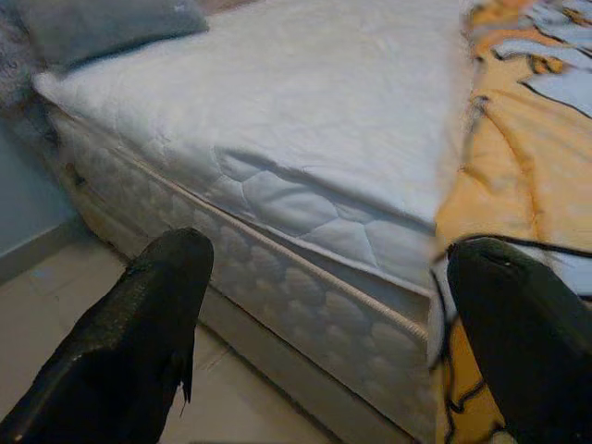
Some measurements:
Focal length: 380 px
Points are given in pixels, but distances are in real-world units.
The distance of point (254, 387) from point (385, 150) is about 643 millimetres.
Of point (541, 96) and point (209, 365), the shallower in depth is point (541, 96).
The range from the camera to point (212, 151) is 542 millimetres.
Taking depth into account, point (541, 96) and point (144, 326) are 476 millimetres apart.
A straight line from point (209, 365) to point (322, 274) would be 586 millimetres long.
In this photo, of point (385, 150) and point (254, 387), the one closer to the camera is point (385, 150).
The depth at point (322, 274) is 461 millimetres.
